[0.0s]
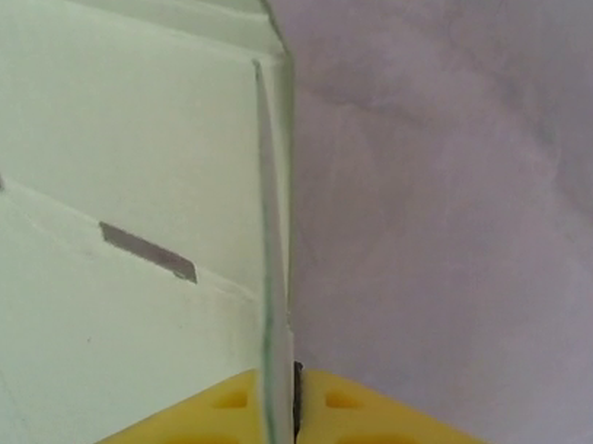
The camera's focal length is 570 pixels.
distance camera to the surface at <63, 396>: 20.4 cm
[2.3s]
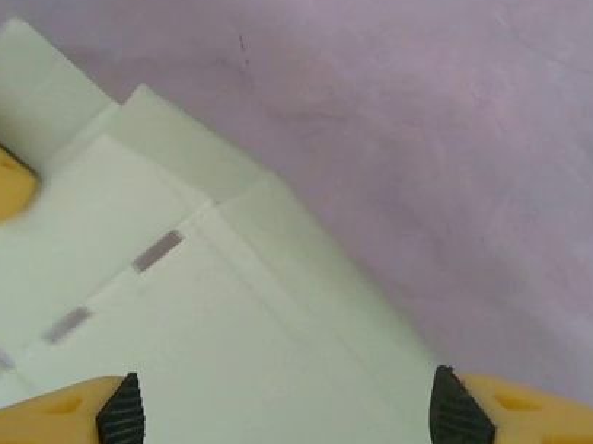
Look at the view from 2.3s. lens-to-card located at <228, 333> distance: 20.0 cm
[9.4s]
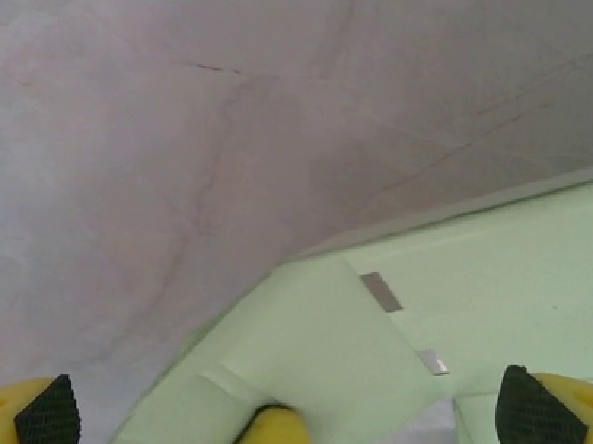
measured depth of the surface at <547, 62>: 16.3 cm
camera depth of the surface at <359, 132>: 19.3 cm
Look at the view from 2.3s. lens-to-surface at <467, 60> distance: 29.6 cm
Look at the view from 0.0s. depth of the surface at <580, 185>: 19.0 cm
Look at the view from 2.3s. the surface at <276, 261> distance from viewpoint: 19.6 cm
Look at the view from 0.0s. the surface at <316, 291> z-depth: 20.4 cm
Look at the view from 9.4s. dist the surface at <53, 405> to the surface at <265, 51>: 13.9 cm
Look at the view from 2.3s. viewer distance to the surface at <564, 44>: 29.7 cm
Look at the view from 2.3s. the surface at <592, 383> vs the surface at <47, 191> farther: the surface at <592, 383>
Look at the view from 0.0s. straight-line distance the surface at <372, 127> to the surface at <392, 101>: 1.1 cm
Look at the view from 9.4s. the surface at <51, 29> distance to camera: 22.2 cm
